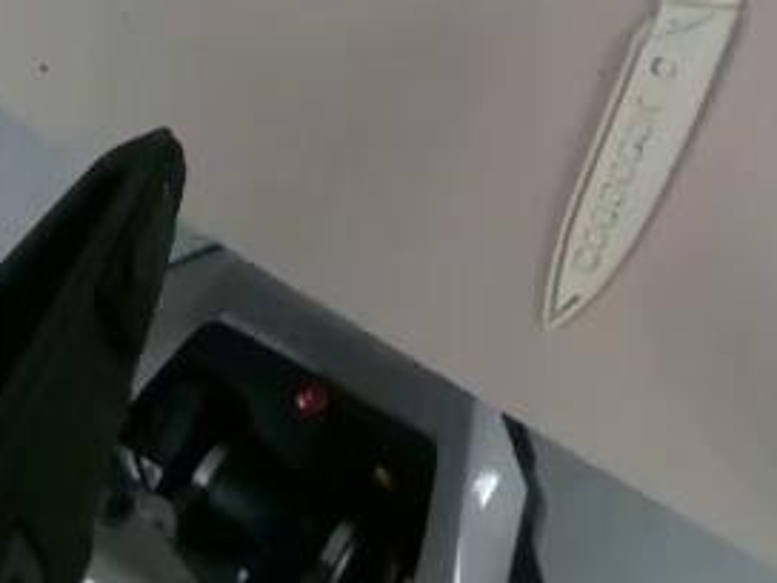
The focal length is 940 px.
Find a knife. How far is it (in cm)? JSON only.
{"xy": [675, 52], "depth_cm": 27.1}
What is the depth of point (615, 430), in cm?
27.6
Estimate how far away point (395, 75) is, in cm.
29.4
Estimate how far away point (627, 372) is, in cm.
27.6
